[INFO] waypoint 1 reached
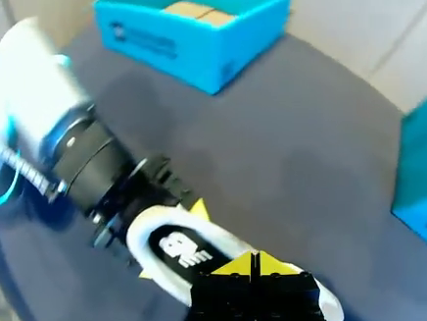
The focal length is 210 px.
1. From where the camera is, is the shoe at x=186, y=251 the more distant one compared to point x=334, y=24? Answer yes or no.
no
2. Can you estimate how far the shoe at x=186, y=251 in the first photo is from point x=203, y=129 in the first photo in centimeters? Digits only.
19.3
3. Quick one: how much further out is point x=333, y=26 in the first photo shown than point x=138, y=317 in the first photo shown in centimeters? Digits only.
85.9
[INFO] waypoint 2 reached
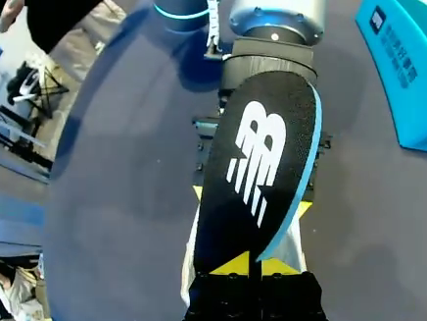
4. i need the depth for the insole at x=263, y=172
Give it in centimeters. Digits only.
9.9
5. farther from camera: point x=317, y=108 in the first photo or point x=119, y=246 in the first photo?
point x=317, y=108 in the first photo
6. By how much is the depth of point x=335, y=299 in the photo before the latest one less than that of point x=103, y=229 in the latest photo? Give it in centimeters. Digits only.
8.5
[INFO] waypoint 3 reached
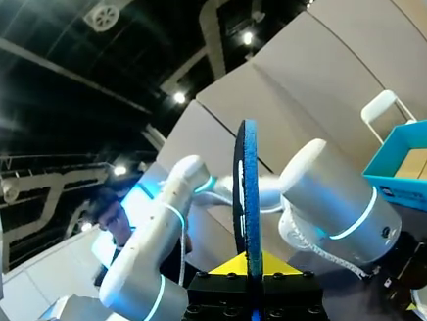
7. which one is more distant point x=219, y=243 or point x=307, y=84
point x=219, y=243
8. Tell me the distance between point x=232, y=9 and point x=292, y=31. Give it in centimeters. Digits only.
364.4
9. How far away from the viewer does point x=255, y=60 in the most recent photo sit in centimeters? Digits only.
185.8
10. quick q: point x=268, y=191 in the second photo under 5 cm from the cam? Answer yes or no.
no
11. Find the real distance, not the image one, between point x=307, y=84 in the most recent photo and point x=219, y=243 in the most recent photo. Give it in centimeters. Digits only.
182.2
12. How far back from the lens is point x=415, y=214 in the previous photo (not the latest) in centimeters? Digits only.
18.4
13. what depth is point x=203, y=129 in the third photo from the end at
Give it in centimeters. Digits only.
33.7
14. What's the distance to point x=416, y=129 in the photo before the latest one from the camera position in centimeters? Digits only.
18.0
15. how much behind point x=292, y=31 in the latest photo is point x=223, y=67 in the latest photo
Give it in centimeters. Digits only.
397.8
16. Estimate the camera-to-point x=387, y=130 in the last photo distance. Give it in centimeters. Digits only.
147.9
